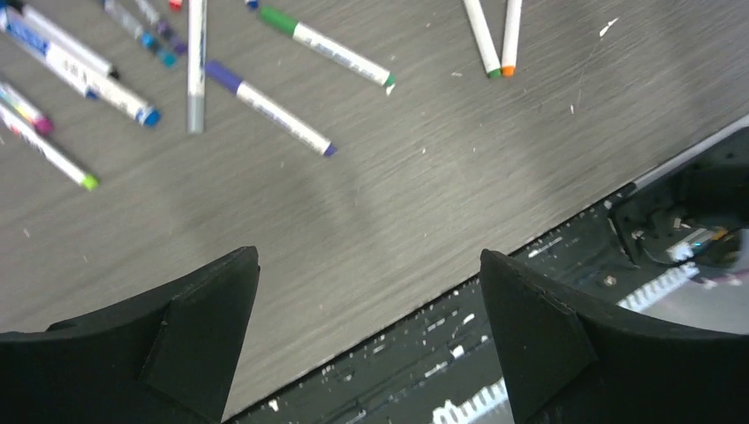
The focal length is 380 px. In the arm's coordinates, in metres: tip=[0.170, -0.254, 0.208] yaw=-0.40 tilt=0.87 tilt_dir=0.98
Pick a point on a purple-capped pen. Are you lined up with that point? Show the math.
Purple-capped pen: pixel (157, 22)
Spot straight below the gripper: (322, 230)
Offset right in the picture ~ -0.129 m
Offset up in the picture ~ 0.165 m
Picture right, in the arm's axes = (cos(yaw), sin(yaw)) = (cos(-0.40), sin(-0.40)) = (0.921, -0.389)
Picture up, in the arm's axes = (-sin(yaw), cos(yaw)) = (0.389, 0.921)
Move = offset right * picture right + offset up * picture up = -0.129 * (0.921, -0.389) + 0.165 * (0.389, 0.921) = (-0.055, 0.202) m
Target = tip + move = (0.170, -0.254) + (-0.055, 0.202) = (0.115, -0.052) m
Length of the move = sqrt((-0.055)**2 + 0.202**2) = 0.209 m
Lined up (within 0.02 m)? 0.209 >= 0.02, so no
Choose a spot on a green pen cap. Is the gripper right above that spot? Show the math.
Green pen cap: pixel (274, 17)
Spot straight below the gripper: (322, 230)
Offset right in the picture ~ -0.040 m
Offset up in the picture ~ 0.177 m
Picture right, in the arm's axes = (cos(yaw), sin(yaw)) = (cos(-0.40), sin(-0.40)) = (0.921, -0.389)
Picture up, in the arm's axes = (-sin(yaw), cos(yaw)) = (0.389, 0.921)
Move = offset right * picture right + offset up * picture up = -0.040 * (0.921, -0.389) + 0.177 * (0.389, 0.921) = (0.032, 0.179) m
Target = tip + move = (0.170, -0.254) + (0.032, 0.179) = (0.202, -0.075) m
Length of the move = sqrt(0.032**2 + 0.179**2) = 0.182 m
Lined up (within 0.02 m)? 0.182 >= 0.02, so no
